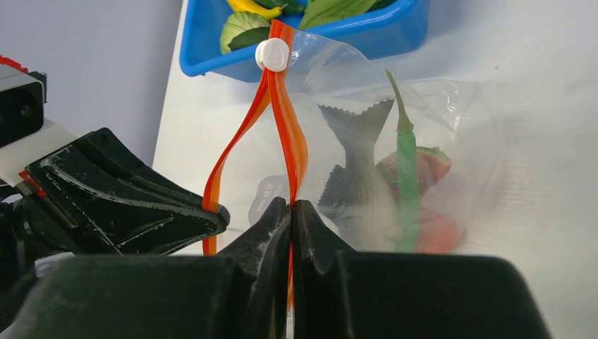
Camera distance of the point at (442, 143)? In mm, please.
approximately 349 mm
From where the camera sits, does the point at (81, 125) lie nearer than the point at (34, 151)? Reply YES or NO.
NO
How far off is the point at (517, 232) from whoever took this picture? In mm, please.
approximately 303 mm
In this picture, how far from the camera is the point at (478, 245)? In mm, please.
approximately 322 mm
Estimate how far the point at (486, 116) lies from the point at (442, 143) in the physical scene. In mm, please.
approximately 53 mm
